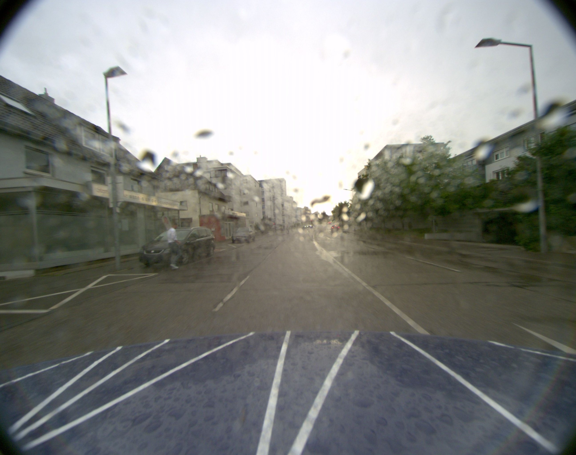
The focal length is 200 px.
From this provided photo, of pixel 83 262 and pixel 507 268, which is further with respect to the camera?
pixel 83 262

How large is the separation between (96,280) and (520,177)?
1726 centimetres

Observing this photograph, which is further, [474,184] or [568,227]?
[474,184]

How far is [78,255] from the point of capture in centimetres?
876

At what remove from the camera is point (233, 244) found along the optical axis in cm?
2072

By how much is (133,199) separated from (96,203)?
1.53 metres

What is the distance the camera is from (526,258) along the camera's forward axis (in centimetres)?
856

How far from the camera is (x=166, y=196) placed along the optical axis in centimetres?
2514

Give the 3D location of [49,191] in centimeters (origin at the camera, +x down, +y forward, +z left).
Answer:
(-143, 761, 904)

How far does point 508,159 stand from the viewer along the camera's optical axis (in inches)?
977

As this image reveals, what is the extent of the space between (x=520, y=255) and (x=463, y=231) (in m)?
9.73

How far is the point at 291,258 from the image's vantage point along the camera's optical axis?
10.8 m

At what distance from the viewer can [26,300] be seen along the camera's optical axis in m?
5.17

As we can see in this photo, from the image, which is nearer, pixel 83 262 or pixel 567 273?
pixel 567 273

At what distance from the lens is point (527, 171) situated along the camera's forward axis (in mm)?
8442

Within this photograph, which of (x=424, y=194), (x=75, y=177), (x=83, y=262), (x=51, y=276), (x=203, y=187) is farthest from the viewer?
(x=203, y=187)

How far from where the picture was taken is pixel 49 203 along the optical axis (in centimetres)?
930

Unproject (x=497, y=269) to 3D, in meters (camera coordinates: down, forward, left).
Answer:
(1.36, 6.95, -7.16)

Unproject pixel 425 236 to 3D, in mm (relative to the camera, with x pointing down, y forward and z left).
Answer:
(600, 17142, -11519)

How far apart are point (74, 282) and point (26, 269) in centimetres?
218

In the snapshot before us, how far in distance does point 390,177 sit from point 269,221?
37722 millimetres

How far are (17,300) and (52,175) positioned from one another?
25.6 feet

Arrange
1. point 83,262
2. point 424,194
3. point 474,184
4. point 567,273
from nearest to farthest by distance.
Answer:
point 567,273 → point 83,262 → point 474,184 → point 424,194
